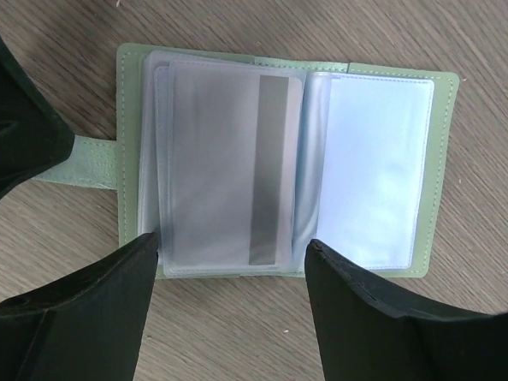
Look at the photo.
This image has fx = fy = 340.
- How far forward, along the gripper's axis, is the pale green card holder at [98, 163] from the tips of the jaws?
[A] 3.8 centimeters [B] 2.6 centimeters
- B
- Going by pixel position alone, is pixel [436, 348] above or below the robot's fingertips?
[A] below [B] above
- A
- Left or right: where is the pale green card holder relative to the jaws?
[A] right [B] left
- B
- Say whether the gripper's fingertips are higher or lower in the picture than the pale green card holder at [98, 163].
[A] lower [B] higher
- A
